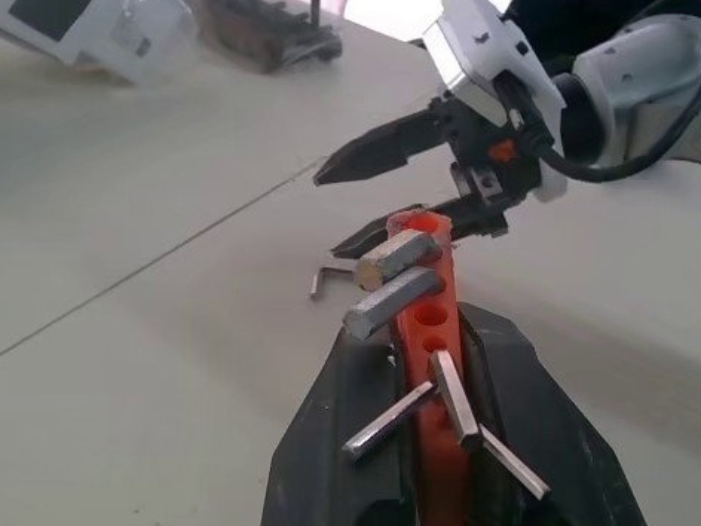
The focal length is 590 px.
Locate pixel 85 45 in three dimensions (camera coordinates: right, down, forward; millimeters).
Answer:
(-197, -162, 439)

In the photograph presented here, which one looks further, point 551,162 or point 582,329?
point 582,329

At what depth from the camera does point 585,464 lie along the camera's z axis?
61 millimetres

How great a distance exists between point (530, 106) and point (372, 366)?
7.16 inches

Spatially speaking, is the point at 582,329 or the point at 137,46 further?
the point at 137,46

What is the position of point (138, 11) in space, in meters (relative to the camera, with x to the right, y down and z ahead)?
(-0.165, -0.197, 0.461)

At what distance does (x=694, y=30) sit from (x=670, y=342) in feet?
0.618

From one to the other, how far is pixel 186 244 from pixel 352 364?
29.2cm

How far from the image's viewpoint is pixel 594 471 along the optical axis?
0.060 m

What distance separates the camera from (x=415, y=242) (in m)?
0.079

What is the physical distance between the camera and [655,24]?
270mm

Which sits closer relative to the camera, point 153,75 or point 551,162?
point 551,162

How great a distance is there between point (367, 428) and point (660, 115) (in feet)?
0.854

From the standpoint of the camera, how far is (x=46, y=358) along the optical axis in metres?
0.266

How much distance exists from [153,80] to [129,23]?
2.16 inches

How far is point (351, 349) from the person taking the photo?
76 millimetres

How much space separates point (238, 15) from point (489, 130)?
37.4 cm

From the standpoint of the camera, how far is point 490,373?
71 millimetres

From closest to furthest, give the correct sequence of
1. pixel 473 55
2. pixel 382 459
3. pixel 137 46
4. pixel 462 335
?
1. pixel 382 459
2. pixel 462 335
3. pixel 473 55
4. pixel 137 46

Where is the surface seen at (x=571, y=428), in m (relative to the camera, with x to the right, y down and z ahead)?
(0.025, 0.019, 0.064)

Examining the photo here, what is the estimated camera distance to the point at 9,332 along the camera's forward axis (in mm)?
274

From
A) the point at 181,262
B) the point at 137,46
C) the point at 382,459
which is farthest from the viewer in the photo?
the point at 137,46

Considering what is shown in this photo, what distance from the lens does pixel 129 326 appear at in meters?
0.290
